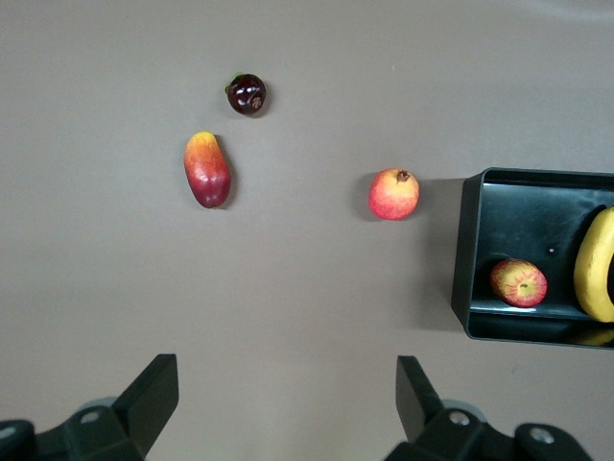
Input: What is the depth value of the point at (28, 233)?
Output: about 66.6 cm
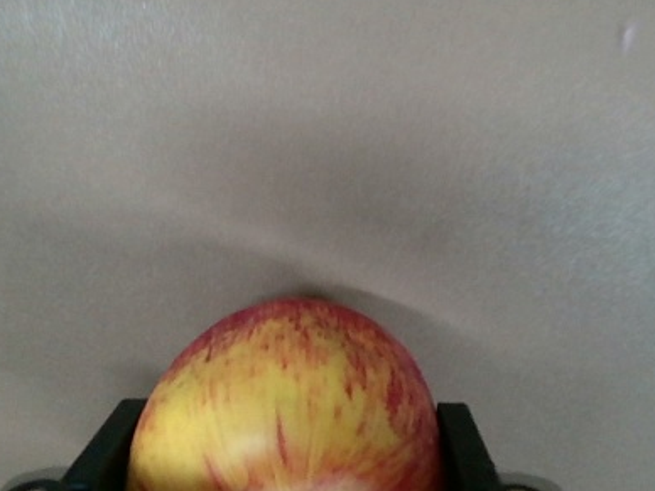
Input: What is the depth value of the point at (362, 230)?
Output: about 18.4 cm
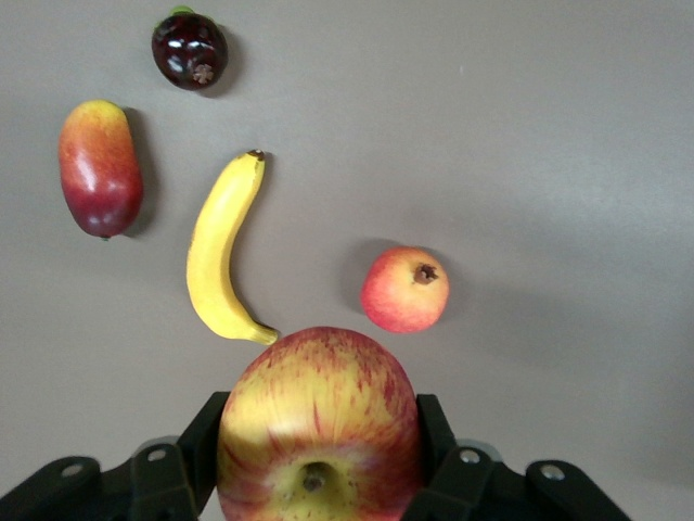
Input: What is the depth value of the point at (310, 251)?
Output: about 42.1 cm
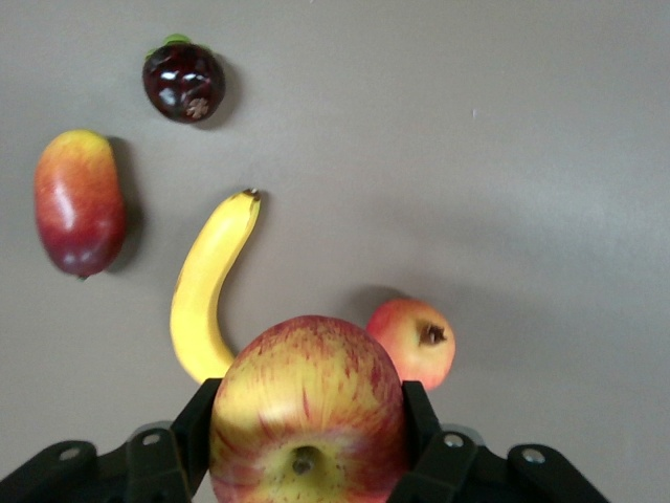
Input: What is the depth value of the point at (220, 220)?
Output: about 33.3 cm
